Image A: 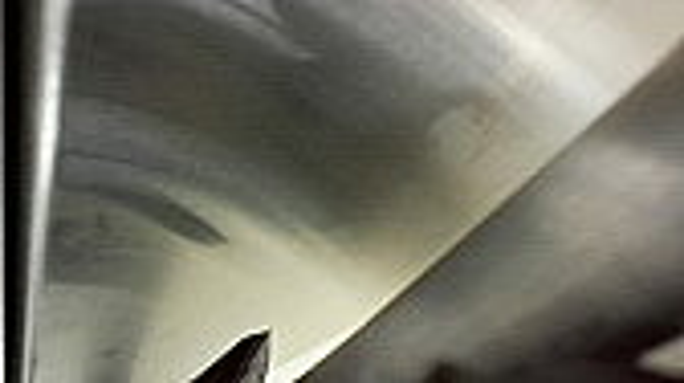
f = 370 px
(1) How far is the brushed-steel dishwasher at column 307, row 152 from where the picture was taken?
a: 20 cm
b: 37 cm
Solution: a: 20 cm
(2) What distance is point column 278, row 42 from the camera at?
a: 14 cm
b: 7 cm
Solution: a: 14 cm
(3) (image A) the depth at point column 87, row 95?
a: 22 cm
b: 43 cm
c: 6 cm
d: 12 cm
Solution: d: 12 cm
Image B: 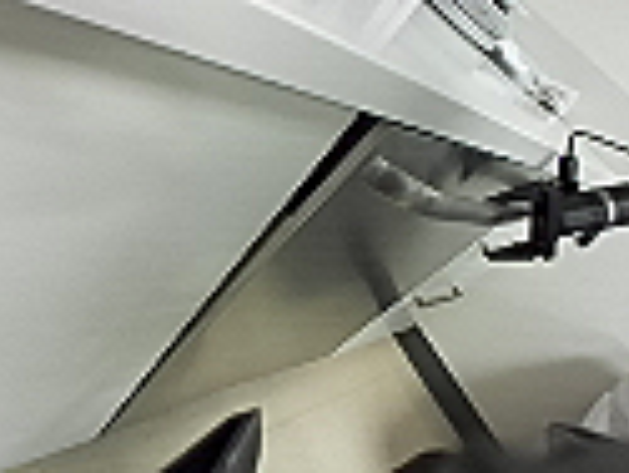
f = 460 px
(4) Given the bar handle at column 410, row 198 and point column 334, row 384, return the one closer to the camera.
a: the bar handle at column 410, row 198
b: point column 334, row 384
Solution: a: the bar handle at column 410, row 198
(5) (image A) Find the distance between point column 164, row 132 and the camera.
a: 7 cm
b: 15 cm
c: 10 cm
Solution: b: 15 cm
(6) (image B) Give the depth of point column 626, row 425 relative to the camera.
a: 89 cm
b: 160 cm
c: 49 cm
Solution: a: 89 cm
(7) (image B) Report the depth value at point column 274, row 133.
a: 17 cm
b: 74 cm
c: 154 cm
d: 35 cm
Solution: d: 35 cm
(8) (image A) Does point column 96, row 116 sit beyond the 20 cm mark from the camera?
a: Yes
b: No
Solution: b: No
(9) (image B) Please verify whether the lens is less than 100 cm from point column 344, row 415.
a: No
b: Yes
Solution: a: No
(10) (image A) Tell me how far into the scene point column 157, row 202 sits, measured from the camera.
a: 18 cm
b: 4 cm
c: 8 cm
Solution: a: 18 cm
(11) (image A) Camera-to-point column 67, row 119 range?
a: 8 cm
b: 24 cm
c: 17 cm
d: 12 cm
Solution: d: 12 cm
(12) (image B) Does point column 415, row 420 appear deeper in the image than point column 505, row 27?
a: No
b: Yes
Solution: b: Yes
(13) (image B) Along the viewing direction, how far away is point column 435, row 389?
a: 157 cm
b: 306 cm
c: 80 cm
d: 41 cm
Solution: a: 157 cm
